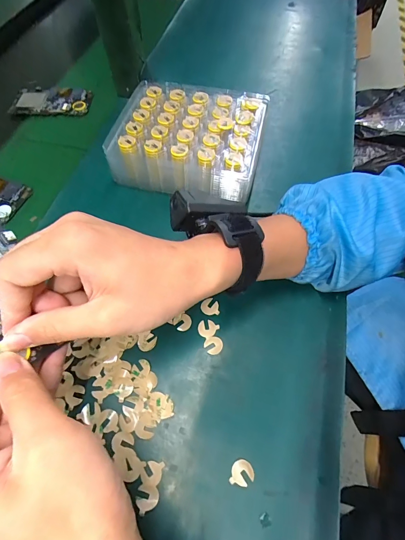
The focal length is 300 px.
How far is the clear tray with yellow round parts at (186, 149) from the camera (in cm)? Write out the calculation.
Edges: (107, 134), (258, 153)
True size ≈ 19.3 cm
Apparent size = √((258 - 107)² + (153 - 134)²) = 152 px
Distance from the camera = focal length × true size / apparent size = 300 × 19.3 / 152 = 38.1 cm
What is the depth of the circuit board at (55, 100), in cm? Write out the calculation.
Edges: (13, 102), (91, 101)
True size ≈ 12.3 cm
Apparent size = √((91 - 13)² + (102 - 101)²) = 78 px
Distance from the camera = focal length × true size / apparent size = 300 × 12.3 / 78 = 47.3 cm
